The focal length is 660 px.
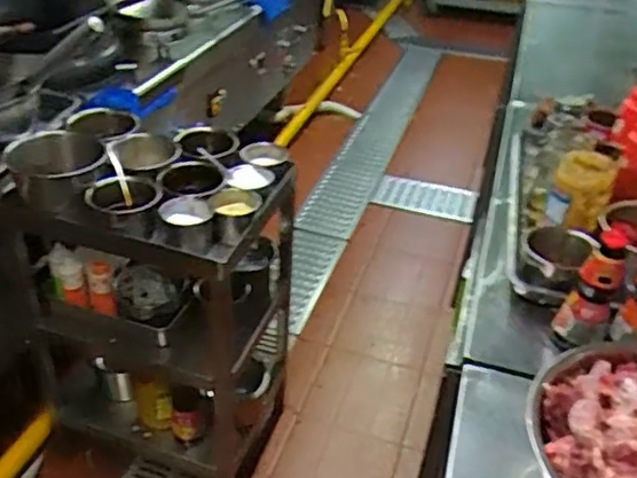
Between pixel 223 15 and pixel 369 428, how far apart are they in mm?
1474

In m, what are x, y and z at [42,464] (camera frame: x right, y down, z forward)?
(-0.709, 0.581, 1.636)

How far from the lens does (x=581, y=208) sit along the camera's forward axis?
115.4cm

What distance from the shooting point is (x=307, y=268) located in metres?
2.437

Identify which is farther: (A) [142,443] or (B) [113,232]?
(A) [142,443]

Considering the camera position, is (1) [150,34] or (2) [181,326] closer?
(2) [181,326]

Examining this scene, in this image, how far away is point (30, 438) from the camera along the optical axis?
1.617 metres

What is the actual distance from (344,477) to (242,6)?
1.646m

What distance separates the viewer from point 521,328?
3.467 ft

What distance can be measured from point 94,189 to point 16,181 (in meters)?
0.152

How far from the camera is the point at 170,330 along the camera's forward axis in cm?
140.6

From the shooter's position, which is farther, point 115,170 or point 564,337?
point 115,170

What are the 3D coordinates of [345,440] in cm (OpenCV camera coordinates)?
(7.5, 58.4, 191.0)

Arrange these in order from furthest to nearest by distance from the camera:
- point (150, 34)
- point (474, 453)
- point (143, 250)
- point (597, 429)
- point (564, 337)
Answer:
point (150, 34) → point (143, 250) → point (564, 337) → point (474, 453) → point (597, 429)

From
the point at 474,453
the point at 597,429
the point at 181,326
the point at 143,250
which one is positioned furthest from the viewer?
the point at 181,326

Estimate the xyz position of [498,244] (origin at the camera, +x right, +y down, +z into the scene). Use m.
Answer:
(0.324, 0.011, 1.229)

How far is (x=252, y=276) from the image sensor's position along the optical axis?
1.469 m

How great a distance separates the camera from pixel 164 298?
1.395 m

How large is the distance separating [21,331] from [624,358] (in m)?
1.114

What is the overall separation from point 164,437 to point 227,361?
0.310 m

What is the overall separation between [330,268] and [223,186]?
1250mm

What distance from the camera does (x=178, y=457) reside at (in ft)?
5.169

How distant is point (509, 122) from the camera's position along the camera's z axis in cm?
175.7
